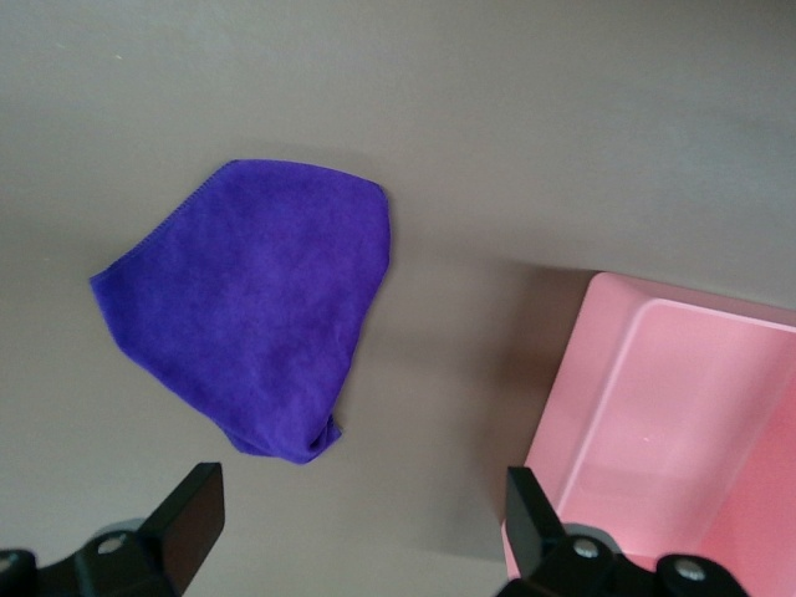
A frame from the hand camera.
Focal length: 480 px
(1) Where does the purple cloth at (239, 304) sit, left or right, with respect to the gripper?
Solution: left
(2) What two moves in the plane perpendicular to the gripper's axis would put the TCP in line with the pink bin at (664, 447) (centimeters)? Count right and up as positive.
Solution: 27.7, -12.2
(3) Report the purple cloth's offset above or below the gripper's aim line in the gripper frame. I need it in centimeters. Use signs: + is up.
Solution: 2.7
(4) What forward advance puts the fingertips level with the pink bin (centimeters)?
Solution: 29.8
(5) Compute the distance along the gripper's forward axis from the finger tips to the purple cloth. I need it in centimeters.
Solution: 25.9
